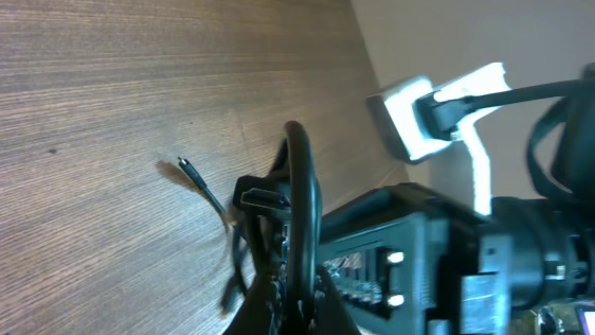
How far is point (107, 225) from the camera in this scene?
291 mm

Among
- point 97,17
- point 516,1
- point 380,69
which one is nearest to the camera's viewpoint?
point 97,17

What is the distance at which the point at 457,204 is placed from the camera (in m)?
0.168

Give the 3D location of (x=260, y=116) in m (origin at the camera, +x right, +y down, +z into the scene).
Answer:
(-0.050, -0.070, 0.465)

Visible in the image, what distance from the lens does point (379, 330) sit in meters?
0.160

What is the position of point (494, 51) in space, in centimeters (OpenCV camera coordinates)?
(37.7, -22.1, 64.7)

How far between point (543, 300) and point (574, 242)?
33 millimetres

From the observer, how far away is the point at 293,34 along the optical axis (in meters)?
0.566

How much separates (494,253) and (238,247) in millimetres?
297

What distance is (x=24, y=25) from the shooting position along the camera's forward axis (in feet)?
0.890

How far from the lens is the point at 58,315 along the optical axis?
254 mm

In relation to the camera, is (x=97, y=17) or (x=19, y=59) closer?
(x=19, y=59)

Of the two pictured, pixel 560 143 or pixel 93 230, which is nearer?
pixel 560 143

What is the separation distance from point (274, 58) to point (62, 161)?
1.068ft

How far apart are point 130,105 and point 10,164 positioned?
0.110m

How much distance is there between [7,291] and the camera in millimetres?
234

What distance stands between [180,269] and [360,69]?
1.851 ft

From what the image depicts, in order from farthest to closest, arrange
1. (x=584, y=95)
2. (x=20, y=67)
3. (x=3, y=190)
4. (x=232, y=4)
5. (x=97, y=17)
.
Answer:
1. (x=232, y=4)
2. (x=97, y=17)
3. (x=20, y=67)
4. (x=3, y=190)
5. (x=584, y=95)

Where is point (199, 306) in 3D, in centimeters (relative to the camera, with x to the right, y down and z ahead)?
(-9.7, 13.8, 34.2)

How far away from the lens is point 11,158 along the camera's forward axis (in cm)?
24.9

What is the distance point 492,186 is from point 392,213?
0.669 metres

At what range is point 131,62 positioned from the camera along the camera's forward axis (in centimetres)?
33.6

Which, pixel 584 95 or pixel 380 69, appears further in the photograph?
pixel 380 69
